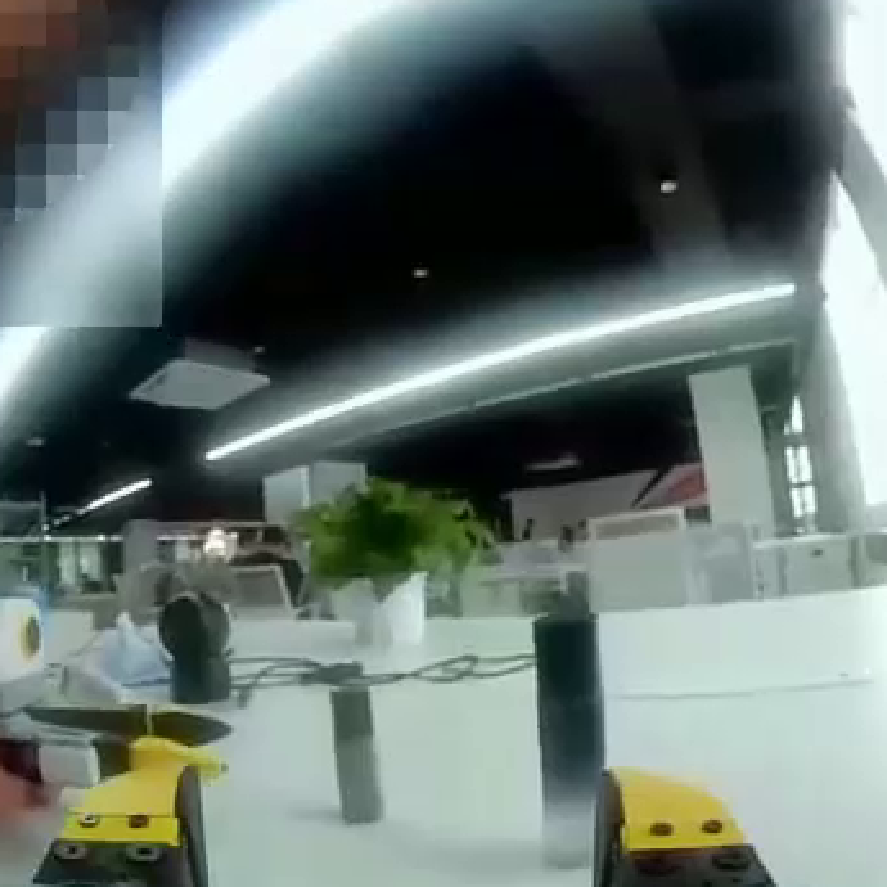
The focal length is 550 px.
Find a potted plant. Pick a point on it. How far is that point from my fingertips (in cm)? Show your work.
Where the fingertips would meet: at (464, 738), depth ≈ 12.8 cm
Potted plant: at (379, 536), depth ≈ 93.6 cm
Forward = object depth - fingertip depth = 93.6 - 12.8 = 80.8 cm
Right of the fingertips ≈ -7.9 cm
Down from the fingertips ≈ -2.1 cm
Straight-line distance = √(forward² + right² + down²) = √(80.8² + (-7.9)² + (-2.1)²) = 81.2 cm
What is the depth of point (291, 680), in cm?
72.1
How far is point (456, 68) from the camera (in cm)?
161.7
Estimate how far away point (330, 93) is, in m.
1.71
